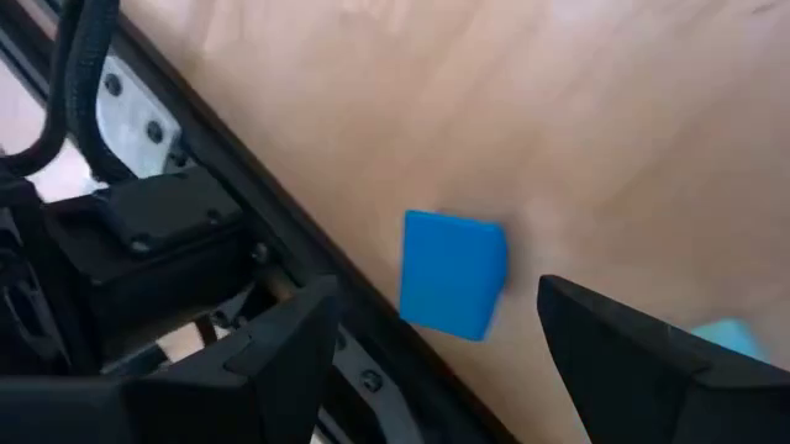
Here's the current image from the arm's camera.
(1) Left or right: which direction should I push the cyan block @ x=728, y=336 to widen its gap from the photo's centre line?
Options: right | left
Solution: right
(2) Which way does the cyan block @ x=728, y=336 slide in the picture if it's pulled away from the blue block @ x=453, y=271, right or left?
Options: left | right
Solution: right
